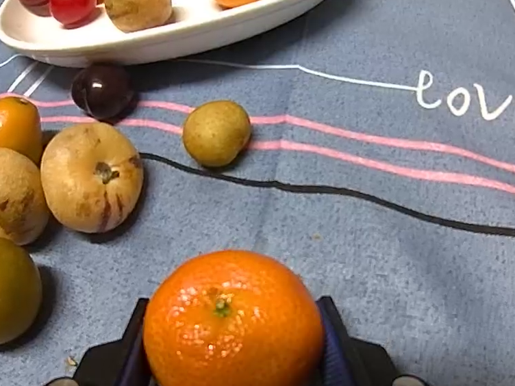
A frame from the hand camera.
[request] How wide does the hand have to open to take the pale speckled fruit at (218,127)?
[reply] approximately 2.8 centimetres
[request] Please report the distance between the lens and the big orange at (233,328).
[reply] approximately 9.1 centimetres
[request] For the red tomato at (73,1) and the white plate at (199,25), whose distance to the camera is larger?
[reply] the red tomato
